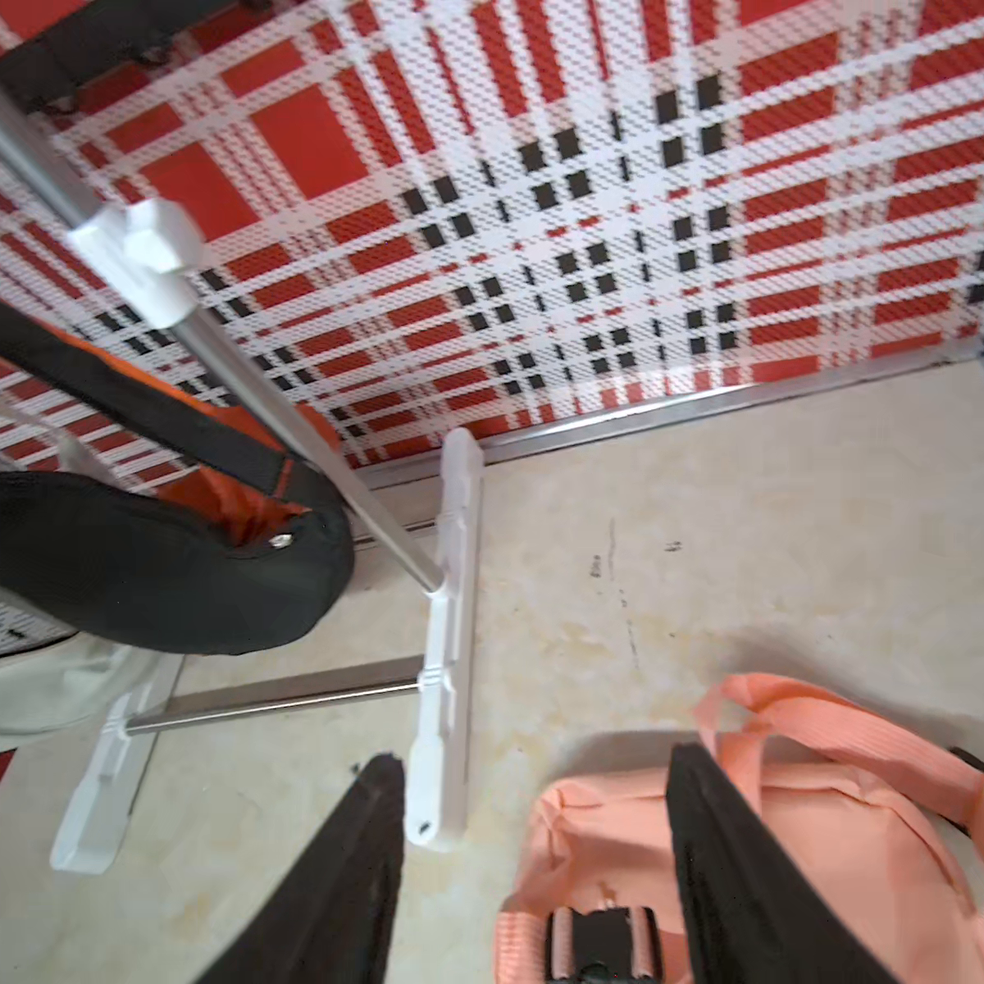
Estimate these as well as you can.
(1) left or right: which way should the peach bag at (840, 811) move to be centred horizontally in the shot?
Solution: left
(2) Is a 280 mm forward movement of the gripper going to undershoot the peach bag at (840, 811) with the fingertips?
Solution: no
